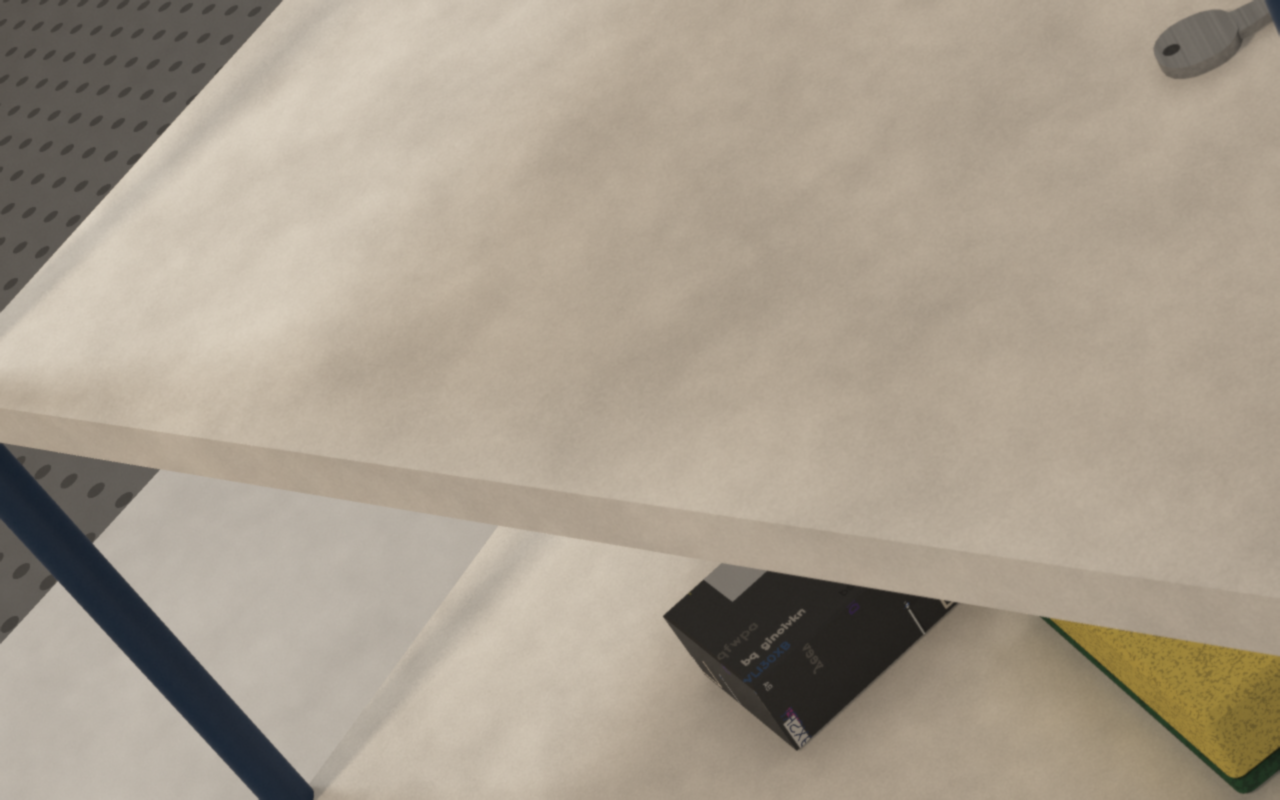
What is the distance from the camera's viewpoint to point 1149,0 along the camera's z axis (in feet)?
1.829

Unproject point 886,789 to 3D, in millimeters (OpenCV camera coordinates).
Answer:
(70, 111, 701)

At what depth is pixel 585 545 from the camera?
85.0cm

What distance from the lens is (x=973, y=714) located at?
0.706 metres

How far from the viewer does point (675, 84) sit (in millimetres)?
634

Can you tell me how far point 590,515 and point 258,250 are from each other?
0.187 meters

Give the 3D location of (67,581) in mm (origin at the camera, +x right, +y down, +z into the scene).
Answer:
(-174, 55, 752)

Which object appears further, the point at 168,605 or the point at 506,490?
the point at 168,605

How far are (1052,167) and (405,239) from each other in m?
0.189

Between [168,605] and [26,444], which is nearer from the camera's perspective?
[26,444]

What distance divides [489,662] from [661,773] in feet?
0.330

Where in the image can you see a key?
(1207,39)

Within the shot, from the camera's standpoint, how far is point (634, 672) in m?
0.790

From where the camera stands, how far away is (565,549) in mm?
854

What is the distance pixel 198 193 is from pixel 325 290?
9.7cm

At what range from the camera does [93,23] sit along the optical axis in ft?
11.085

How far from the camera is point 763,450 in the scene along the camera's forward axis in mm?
508

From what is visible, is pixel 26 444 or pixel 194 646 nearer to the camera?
pixel 26 444
